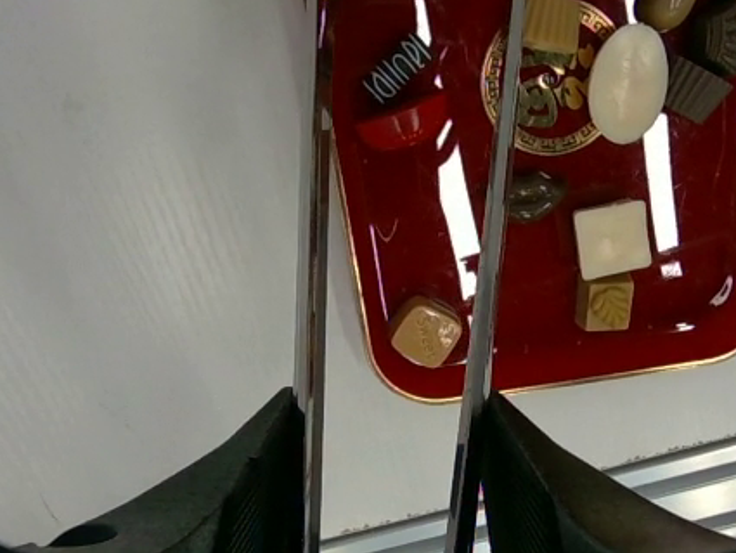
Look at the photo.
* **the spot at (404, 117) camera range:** 245 mm
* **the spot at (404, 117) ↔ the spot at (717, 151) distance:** 124 mm
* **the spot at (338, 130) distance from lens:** 250 mm
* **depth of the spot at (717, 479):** 313 mm
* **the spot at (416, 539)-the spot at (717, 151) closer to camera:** The spot at (717, 151)
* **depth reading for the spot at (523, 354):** 286 mm
